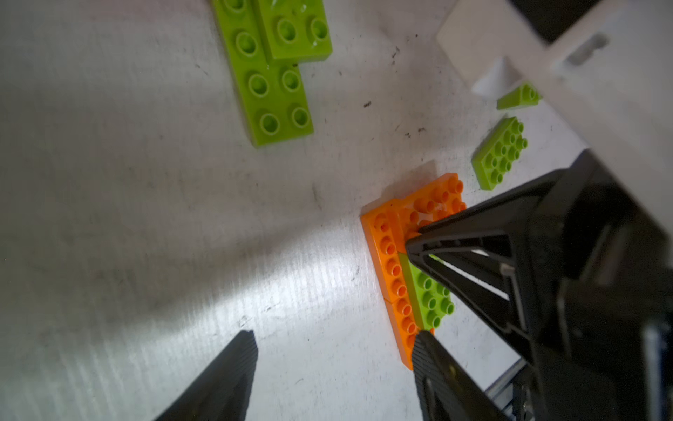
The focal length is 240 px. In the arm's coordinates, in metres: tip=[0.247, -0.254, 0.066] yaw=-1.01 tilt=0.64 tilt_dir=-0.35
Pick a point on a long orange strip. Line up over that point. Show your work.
Long orange strip: pixel (391, 262)
Where the gripper would land: (290, 292)
Gap right in the image ~ 0.068 m
Gap up in the image ~ 0.010 m
Image right, in the arm's axes = (cos(yaw), sin(yaw)) = (cos(-1.01), sin(-1.01)) = (0.532, -0.847)
Image up, in the arm's axes = (-sin(yaw), cos(yaw)) = (0.847, 0.532)
Move = gap right * image right + gap up * image up = 0.068 * (0.532, -0.847) + 0.010 * (0.847, 0.532) = (0.045, -0.052) m
Goal = tip + move = (0.247, -0.254) + (0.045, -0.052) = (0.292, -0.306) m
Distance to move = sqrt(0.045**2 + (-0.052)**2) = 0.069 m
Lined up before moving (within 0.02 m)? 0.069 >= 0.02, so no
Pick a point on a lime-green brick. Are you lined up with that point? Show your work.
Lime-green brick: pixel (431, 298)
Where the gripper would land: (290, 292)
Gap right in the image ~ 0.102 m
Gap up in the image ~ -0.019 m
Image right, in the arm's axes = (cos(yaw), sin(yaw)) = (cos(-1.01), sin(-1.01)) = (0.532, -0.847)
Image up, in the arm's axes = (-sin(yaw), cos(yaw)) = (0.847, 0.532)
Move = gap right * image right + gap up * image up = 0.102 * (0.532, -0.847) + (-0.019) * (0.847, 0.532) = (0.038, -0.097) m
Goal = tip + move = (0.247, -0.254) + (0.038, -0.097) = (0.285, -0.351) m
Distance to move = sqrt(0.038**2 + (-0.097)**2) = 0.104 m
Lined up (within 0.02 m)? 0.104 >= 0.02, so no
